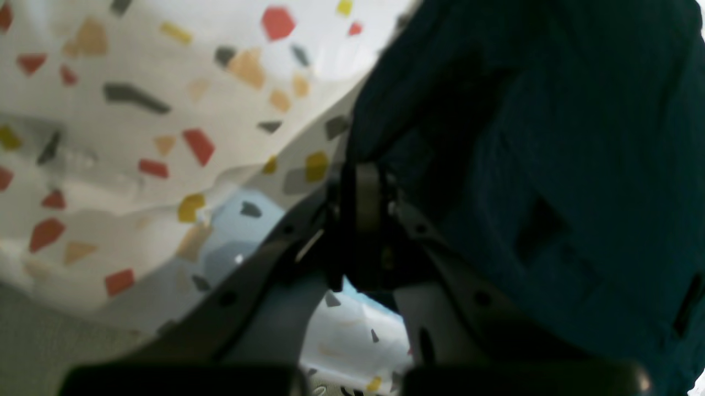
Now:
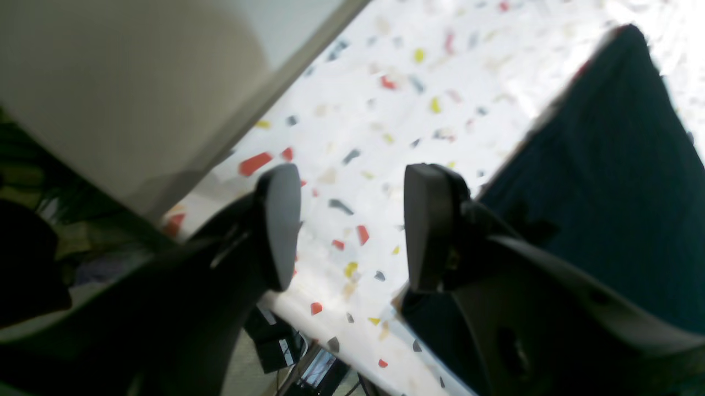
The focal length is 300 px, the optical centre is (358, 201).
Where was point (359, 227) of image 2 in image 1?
[188, 134]
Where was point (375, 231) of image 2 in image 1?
[223, 137]
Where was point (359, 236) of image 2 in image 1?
[193, 150]
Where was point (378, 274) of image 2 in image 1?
[246, 207]
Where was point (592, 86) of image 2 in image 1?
out of view
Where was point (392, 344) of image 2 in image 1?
hidden
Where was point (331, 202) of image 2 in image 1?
[111, 92]
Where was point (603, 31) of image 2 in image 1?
out of view
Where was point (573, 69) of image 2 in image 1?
out of view
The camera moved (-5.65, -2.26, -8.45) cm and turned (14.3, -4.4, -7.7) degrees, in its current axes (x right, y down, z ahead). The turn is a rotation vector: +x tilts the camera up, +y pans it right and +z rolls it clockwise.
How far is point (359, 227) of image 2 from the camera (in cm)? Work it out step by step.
Match in image 1: (188, 134)
Lens distortion: small
Without the rotation = (188, 134) rotated by (-14.3, 4.4, 7.7) degrees = (227, 192)
Shift in x = 227 − 359 = -132 px
Pixels from centre = 227 − 358 = -131 px
Depth = (focal length × move right − pixels from centre × move ahead) / shift = (300 × (-5.65) − (-131) × (-8.45)) / (-132) = (-1695 − 1106.95) / (-132) = -2801.95 / (-132) = 21.2 cm
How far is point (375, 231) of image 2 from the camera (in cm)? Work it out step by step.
Match in image 1: (223, 137)
Lens distortion: small
Without the rotation = (223, 137) rotated by (-14.3, 4.4, 7.7) degrees = (257, 198)
Shift in x = 257 − 375 = -118 px
Pixels from centre = 257 − 358 = -101 px
Depth = (focal length × move right − pixels from centre × move ahead) / shift = (300 × (-5.65) − (-101) × (-8.45)) / (-118) = (-1695 − 853.45) / (-118) = -2548.45 / (-118) = 21.6 cm
